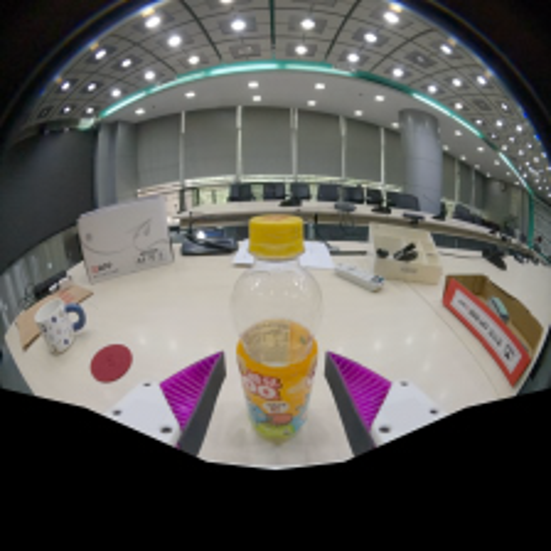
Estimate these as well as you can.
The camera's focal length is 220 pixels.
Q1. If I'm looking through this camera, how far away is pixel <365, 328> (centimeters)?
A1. I'd say 34.9 cm.

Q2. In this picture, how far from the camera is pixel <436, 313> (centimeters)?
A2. Pixel <436, 313> sits about 36.5 cm away.

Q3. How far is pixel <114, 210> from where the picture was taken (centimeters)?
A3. The camera is 47.5 cm from pixel <114, 210>.

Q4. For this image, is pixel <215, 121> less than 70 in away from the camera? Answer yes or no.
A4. No

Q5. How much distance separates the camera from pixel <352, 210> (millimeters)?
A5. 1810 mm.

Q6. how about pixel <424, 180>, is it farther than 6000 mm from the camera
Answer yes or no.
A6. No

